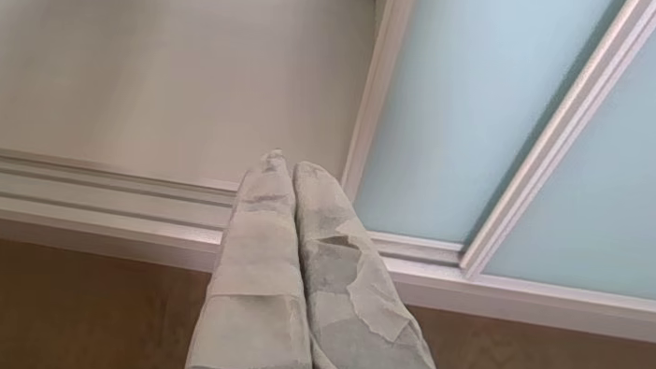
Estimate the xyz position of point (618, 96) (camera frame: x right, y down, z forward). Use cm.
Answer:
(24.4, -7.5, 56.3)

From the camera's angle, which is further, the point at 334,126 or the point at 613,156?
the point at 334,126

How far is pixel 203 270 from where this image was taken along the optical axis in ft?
2.696

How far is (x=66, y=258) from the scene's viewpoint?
79.8 centimetres

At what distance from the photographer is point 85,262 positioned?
80.2 cm

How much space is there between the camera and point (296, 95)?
0.931 meters

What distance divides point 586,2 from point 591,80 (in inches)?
2.69

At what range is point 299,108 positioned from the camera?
919 mm

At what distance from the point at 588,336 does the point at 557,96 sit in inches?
17.81

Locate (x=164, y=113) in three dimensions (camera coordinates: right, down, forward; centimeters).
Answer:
(-24.9, -10.8, 88.5)

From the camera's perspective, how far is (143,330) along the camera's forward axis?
0.759 meters

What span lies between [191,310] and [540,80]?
49.8cm

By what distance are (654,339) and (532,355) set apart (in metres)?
0.182

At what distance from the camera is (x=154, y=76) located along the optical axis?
91.7cm

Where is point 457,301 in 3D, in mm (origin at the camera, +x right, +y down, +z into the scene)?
(174, 162, 865)

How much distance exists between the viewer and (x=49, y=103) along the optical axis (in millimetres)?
867

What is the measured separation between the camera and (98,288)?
2.562ft

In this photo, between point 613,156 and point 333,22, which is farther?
point 333,22

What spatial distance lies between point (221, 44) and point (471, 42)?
51.3 cm

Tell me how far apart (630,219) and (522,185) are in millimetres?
130
